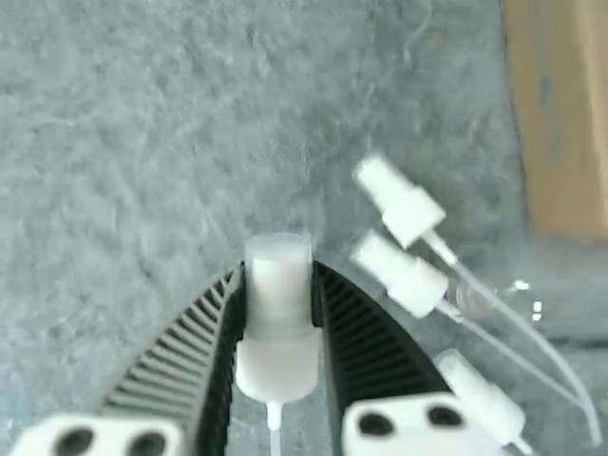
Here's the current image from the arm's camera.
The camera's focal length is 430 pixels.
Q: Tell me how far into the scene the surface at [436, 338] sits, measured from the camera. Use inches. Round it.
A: 8 inches
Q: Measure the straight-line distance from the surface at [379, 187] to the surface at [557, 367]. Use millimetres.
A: 117 millimetres
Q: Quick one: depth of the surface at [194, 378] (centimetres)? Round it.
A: 9 centimetres
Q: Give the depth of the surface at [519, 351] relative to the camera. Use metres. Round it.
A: 0.19 metres
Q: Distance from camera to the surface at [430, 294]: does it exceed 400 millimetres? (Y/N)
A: N
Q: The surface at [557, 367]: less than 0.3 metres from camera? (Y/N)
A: Y
